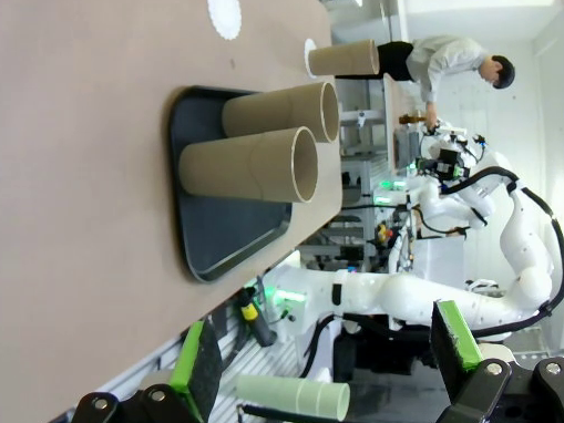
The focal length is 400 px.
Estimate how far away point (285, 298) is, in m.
1.021
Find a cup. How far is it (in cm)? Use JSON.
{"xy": [309, 106], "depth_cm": 51.7}
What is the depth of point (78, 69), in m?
0.331
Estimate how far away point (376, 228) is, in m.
2.504
